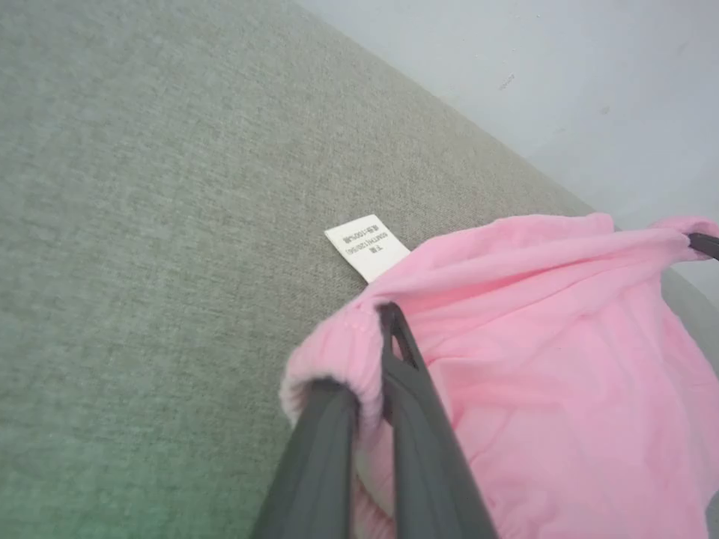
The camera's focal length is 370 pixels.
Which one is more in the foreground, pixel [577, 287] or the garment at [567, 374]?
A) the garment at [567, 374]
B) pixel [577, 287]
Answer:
A
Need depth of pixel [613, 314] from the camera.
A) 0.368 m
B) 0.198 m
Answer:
B
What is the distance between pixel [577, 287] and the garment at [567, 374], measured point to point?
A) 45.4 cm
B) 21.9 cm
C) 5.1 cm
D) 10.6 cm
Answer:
C
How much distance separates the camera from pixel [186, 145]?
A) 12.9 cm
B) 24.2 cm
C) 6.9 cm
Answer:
A
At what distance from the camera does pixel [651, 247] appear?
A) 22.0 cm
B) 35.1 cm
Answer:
A
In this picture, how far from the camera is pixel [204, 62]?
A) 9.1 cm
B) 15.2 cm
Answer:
B
